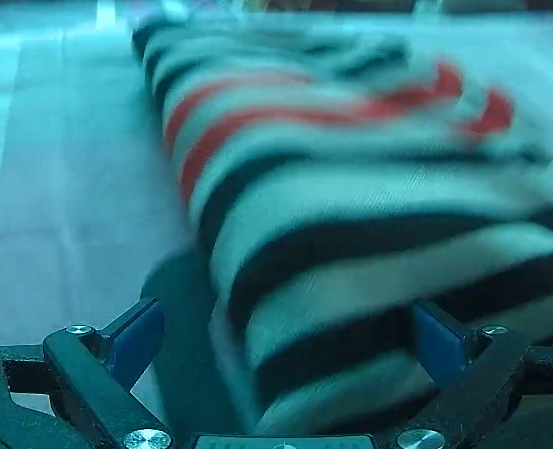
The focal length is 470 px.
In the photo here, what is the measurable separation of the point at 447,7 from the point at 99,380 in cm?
155.4

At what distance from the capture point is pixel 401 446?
0.064 meters

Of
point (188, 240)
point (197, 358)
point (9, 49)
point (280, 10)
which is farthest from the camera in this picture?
point (280, 10)

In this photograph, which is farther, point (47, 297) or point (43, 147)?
point (43, 147)

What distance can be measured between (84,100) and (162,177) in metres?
0.105

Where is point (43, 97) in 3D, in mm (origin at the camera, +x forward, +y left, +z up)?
(304, 172, 91)

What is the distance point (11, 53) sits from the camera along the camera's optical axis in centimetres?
32.6

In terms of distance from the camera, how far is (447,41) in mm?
476

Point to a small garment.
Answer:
[347,162]

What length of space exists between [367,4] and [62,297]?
1.320m

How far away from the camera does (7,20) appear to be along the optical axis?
1.085 m

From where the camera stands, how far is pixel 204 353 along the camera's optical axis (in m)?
0.182

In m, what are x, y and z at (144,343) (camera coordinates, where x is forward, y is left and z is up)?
(0.122, 0.036, -0.033)

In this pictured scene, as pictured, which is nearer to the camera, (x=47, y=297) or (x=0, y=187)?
(x=47, y=297)

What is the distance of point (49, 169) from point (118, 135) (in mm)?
52

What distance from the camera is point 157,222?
0.235 m

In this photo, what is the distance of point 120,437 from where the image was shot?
0.216 feet

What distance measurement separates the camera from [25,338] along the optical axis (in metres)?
0.162
